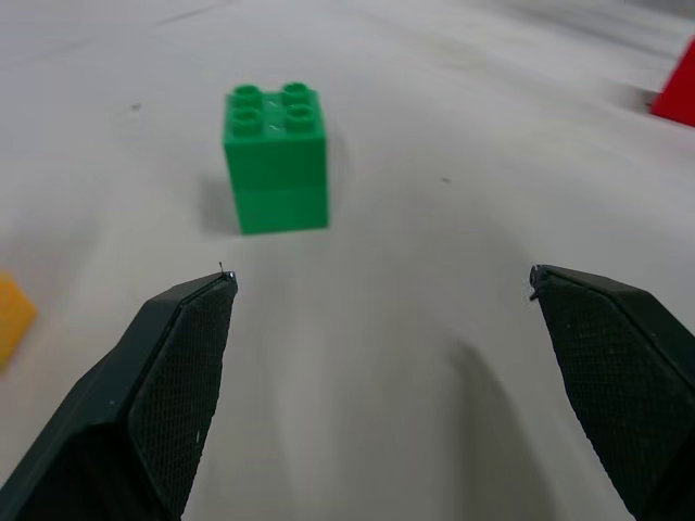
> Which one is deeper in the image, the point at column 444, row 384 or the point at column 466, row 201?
the point at column 466, row 201
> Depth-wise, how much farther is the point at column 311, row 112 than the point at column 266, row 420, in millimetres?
26 mm
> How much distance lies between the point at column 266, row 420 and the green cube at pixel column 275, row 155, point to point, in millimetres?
74 mm
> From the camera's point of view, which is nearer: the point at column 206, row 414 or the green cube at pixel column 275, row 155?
the point at column 206, row 414
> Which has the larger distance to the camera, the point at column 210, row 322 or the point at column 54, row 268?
the point at column 54, row 268
